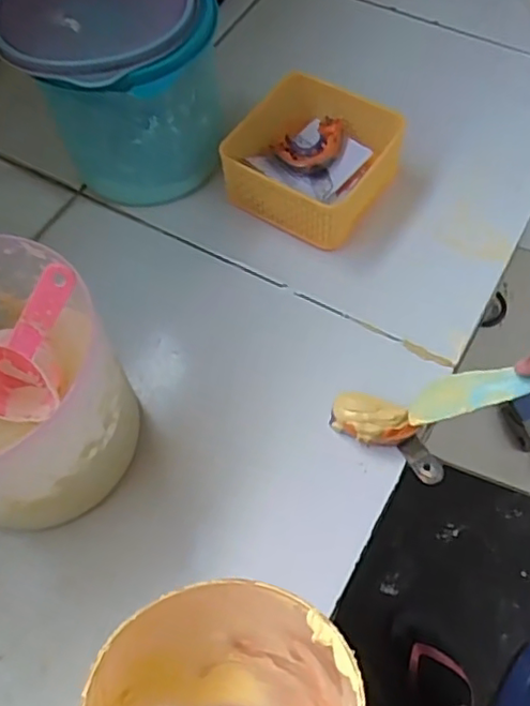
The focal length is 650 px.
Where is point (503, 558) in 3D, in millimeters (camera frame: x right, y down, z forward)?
(461, 396, 1240)

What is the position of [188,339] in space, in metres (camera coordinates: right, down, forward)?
(-0.066, -0.012, 0.570)

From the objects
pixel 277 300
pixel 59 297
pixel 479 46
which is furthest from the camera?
pixel 479 46

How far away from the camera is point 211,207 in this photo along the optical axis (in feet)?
2.08

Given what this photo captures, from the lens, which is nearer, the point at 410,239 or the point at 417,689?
the point at 410,239

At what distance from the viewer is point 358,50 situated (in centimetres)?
75.9

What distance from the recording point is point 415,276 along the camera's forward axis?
0.58m

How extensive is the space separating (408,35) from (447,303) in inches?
14.84

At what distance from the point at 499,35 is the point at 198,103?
1.228 ft

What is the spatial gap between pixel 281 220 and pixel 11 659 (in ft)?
1.34

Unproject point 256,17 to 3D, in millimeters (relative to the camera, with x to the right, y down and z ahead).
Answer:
(-10, -396, 765)

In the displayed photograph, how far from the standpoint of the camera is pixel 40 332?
1.438 ft

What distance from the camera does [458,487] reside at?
1.31 m

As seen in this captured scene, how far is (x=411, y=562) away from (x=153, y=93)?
40.18 inches

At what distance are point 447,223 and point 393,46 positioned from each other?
0.27 m

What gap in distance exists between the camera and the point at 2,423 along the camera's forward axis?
48.9cm

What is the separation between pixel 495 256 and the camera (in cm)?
59.6

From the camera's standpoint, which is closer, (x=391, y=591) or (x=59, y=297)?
(x=59, y=297)

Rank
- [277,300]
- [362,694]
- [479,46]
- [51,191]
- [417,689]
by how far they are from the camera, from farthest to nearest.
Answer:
[417,689], [479,46], [51,191], [277,300], [362,694]

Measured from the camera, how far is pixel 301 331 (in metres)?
0.57

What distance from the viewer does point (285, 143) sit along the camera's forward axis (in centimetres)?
63.2

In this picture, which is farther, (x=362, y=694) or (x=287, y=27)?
(x=287, y=27)

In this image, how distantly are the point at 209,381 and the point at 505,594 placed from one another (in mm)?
925
